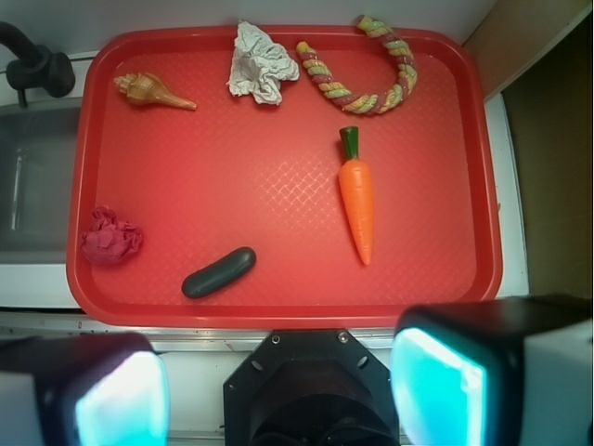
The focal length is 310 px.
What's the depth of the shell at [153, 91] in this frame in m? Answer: 0.303 m
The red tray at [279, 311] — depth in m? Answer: 0.287 m
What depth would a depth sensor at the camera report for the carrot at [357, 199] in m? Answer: 0.290 m
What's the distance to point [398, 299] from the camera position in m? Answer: 0.295 m
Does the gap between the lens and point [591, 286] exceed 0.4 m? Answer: No
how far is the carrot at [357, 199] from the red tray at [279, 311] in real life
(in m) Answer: 0.129 m
